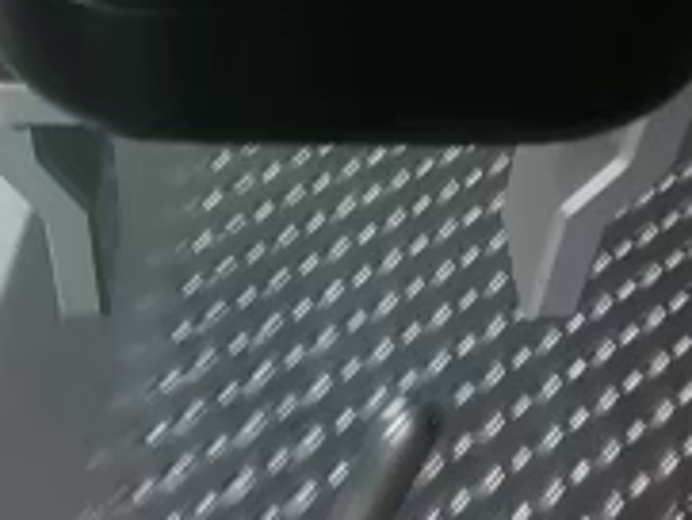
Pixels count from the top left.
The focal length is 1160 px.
### Roughly how far is the spot at <66, 411> from the spot at <208, 181> in the actual scene?
They're about 112 mm apart.

### Roughly how far is the spot at <651, 326> from the spot at <303, 204> in the actual scene?
They're about 136 mm apart.

### Roughly how far is the spot at <151, 273> from the spot at <410, 430> in the actual scene?
They're about 214 mm apart.

### Which is farther away in this picture, the spot at <208, 181> or the spot at <66, 411>?
The spot at <208, 181> is further away.

### Which has the lower depth value, the spot at <410, 430> or the spot at <651, 326>?
Pretty sure it's the spot at <410, 430>.

### Please tell me the depth of the spot at <303, 204> as seen from the camera.
I'd estimate 443 mm.

